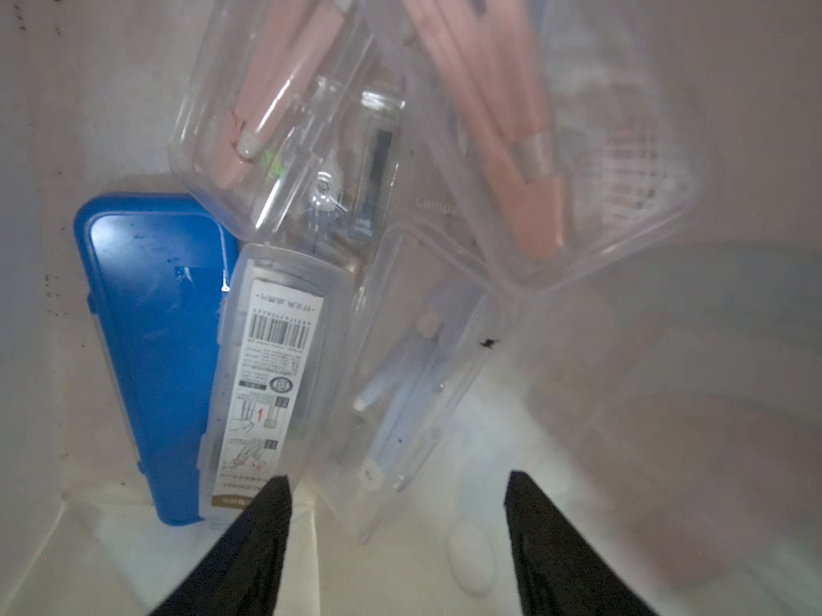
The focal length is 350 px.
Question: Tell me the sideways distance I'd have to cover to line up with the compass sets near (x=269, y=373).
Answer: 45 mm left to line up with the compass sets near (x=269, y=373).

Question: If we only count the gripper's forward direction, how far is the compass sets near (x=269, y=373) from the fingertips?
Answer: Around 40 mm to go.

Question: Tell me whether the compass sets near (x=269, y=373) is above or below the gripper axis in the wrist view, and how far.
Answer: Should be 10 mm up.

